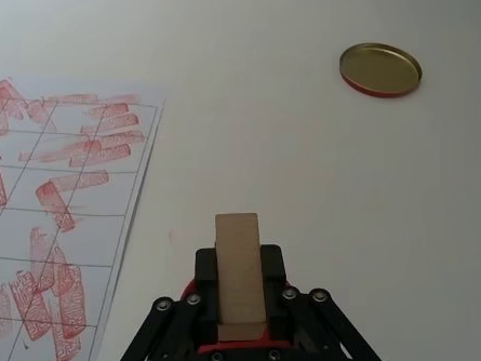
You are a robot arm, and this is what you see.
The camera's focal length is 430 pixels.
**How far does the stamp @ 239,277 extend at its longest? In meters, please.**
That's around 0.047 m.

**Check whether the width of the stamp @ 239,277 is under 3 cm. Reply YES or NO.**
YES

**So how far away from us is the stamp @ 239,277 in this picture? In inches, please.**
Around 6.3 in.

